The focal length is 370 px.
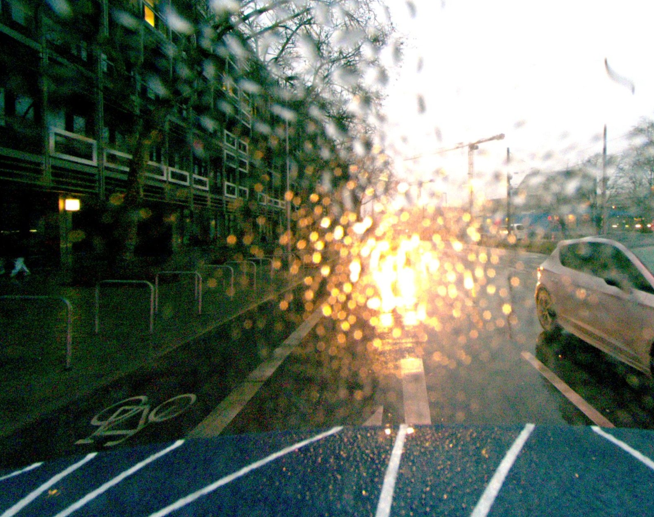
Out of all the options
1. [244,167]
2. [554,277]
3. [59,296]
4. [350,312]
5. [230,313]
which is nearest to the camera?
[554,277]

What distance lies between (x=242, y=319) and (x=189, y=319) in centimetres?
101

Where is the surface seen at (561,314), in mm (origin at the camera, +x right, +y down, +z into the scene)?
(3077, 753, 4413)

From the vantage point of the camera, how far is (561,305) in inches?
174

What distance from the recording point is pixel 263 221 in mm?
43234

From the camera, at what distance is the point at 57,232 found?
1855 centimetres

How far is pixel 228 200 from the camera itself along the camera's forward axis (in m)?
31.0

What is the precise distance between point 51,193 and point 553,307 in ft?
64.2

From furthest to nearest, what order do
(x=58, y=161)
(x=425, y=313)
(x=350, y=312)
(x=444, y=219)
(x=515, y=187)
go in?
(x=444, y=219)
(x=515, y=187)
(x=58, y=161)
(x=350, y=312)
(x=425, y=313)

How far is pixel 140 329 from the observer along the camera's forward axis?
775 centimetres

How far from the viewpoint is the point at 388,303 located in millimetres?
9126

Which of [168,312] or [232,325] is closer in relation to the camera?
[232,325]

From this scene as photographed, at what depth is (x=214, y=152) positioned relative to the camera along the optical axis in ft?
93.9

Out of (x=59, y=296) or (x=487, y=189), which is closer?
(x=59, y=296)

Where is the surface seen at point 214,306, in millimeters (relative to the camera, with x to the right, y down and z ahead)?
(-2510, 1122, 9806)

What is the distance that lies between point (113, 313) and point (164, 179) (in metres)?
15.4

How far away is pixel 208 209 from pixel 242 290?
1938 centimetres

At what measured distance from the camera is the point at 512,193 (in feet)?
98.8

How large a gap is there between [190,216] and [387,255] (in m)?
14.8

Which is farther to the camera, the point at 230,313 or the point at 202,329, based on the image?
the point at 230,313

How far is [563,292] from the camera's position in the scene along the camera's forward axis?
4.37 metres

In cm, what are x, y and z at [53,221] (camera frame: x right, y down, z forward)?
(-1112, -163, 1855)

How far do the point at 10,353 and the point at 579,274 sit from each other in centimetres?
795
